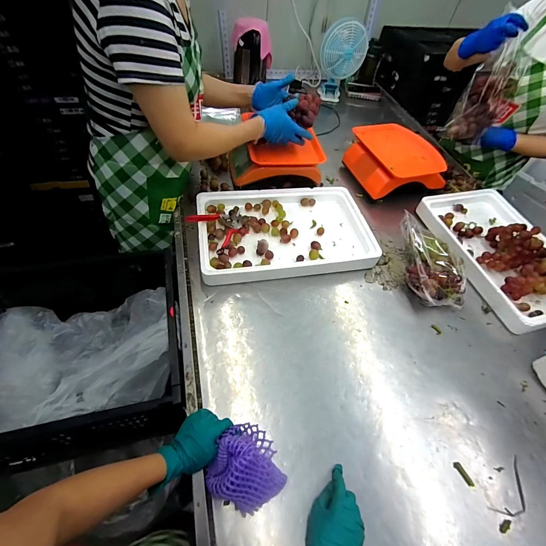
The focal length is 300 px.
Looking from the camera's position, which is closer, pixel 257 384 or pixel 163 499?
pixel 257 384

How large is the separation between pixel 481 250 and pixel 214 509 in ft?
3.307

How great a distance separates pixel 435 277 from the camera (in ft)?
2.426

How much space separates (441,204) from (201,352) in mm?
944

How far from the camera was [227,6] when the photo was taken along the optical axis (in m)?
1.488

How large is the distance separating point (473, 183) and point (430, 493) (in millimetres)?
1093

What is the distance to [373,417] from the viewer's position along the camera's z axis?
596mm

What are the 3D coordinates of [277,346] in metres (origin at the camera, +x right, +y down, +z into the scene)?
(0.010, 0.166, 0.669)

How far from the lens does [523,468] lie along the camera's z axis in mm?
574

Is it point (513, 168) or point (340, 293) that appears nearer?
point (340, 293)

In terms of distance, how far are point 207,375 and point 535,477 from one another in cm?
66.4

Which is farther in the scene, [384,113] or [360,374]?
[384,113]

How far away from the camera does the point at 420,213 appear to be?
101.5 centimetres

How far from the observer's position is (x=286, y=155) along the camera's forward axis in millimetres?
942

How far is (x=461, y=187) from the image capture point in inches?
44.47

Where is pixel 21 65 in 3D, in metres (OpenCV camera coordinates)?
(-0.895, -0.739, 1.052)

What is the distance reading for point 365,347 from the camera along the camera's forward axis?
2.250 feet

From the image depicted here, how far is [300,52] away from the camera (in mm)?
1686

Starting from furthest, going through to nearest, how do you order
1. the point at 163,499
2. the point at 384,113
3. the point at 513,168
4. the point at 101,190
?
1. the point at 384,113
2. the point at 513,168
3. the point at 163,499
4. the point at 101,190

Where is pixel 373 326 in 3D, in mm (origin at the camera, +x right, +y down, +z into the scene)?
(247, 132, 729)

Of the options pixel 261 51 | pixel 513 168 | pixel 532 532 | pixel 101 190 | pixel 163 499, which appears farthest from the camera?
pixel 261 51

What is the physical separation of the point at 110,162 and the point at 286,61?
4.619 ft

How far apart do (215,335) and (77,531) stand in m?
0.384
